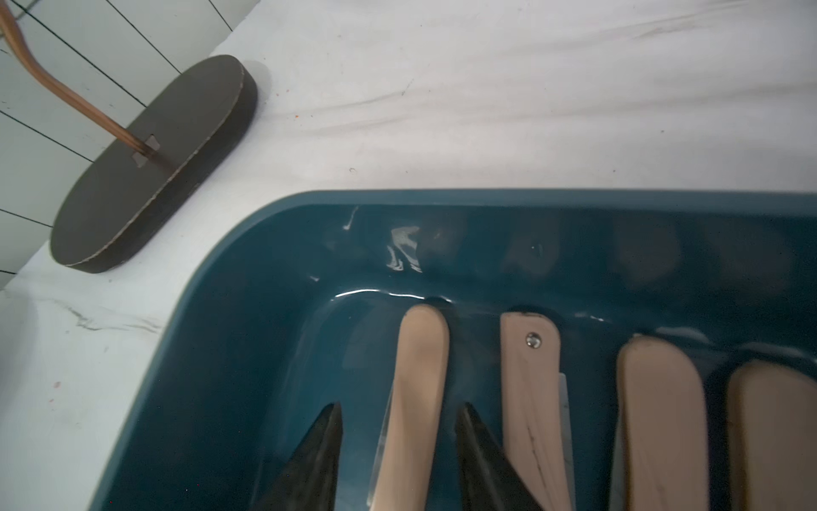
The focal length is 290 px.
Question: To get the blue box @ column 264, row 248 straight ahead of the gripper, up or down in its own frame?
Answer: It's up in the gripper's frame.

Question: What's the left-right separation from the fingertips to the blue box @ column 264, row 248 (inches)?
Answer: 2.1 inches left, approximately.

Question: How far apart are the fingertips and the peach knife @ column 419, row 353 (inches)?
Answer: Roughly 1.1 inches.

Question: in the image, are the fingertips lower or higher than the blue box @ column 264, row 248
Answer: In the image, the fingertips appear lower than the blue box @ column 264, row 248.

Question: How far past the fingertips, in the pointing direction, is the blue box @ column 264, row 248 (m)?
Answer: Estimated 0.041 metres.

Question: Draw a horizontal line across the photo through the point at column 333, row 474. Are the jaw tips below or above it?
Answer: In the photo, the jaw tips are above the point at column 333, row 474.

